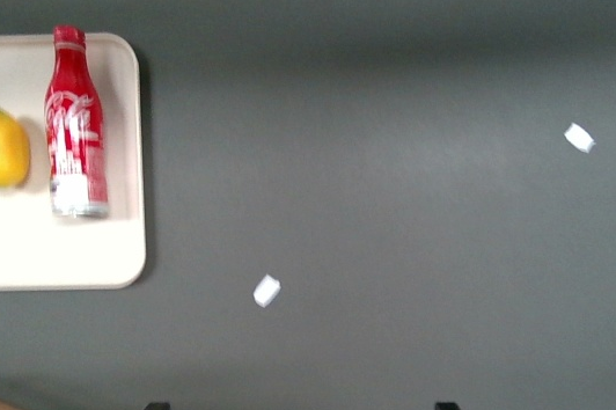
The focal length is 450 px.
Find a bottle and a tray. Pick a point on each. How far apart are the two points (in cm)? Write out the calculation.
Bottle: pixel (74, 124), depth ≈ 44.4 cm
Tray: pixel (11, 244), depth ≈ 49.0 cm
Offset across the image ≈ 15.4 cm
Depth offset = 49.0 − 44.4 = 4.6 cm
Straight-line distance = √(offset across the image² + depth offset²) = √(15.4² + 4.6²) = 16.1 cm
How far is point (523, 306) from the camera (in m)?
0.496
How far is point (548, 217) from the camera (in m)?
0.494
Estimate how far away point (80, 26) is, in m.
0.488
